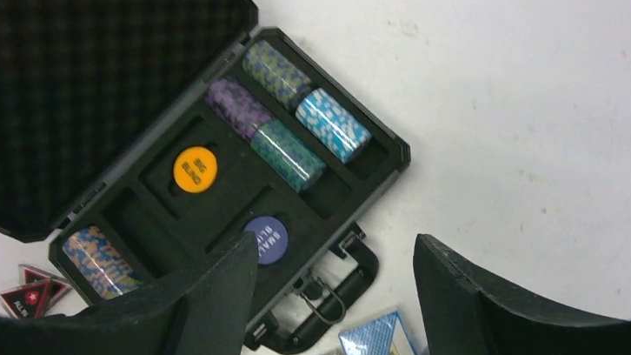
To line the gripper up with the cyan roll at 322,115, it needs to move fifteen millimetres to the left.
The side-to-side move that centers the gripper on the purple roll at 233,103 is one hundred two millimetres to the left.
